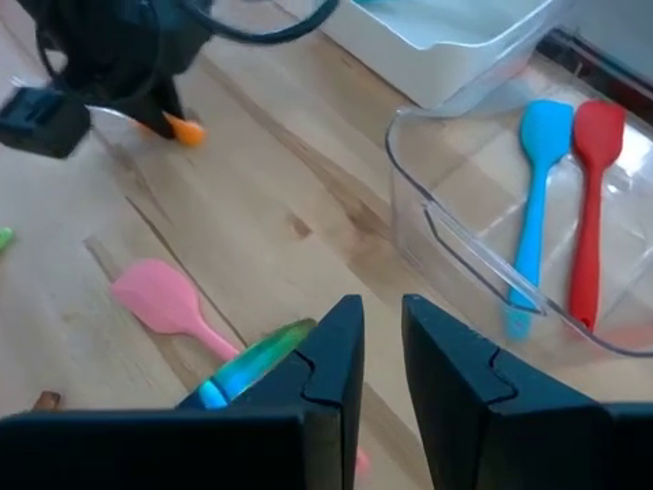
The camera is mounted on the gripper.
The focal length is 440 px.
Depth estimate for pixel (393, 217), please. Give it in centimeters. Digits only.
32.8
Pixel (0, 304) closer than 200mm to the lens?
No.
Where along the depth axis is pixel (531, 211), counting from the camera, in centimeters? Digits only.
31.6
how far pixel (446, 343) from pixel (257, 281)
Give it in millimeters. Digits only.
245
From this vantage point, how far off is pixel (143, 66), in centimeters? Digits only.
28.4
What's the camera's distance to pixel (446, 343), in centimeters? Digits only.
7.8
